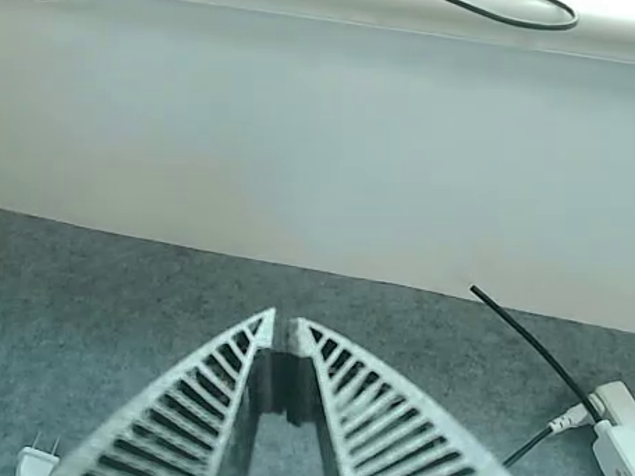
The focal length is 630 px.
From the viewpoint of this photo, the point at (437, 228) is 19 inches away.
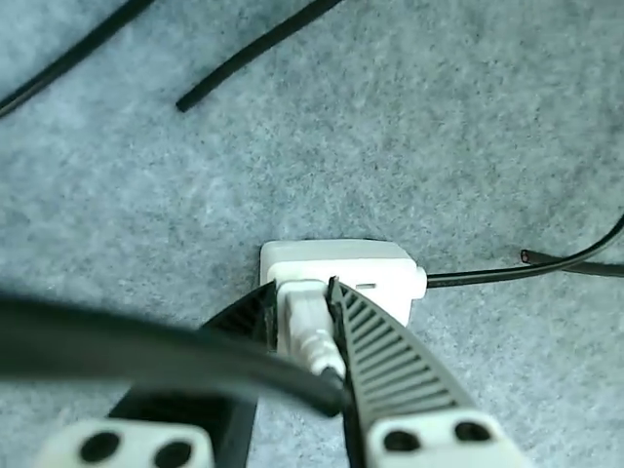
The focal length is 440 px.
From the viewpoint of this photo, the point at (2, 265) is 6 inches away.
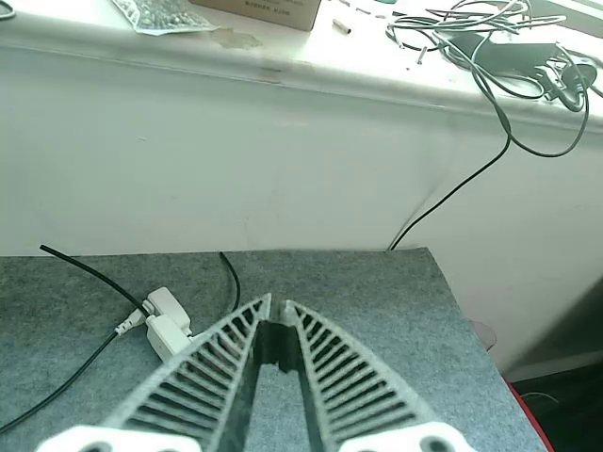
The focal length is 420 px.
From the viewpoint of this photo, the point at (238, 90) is 15 inches away.
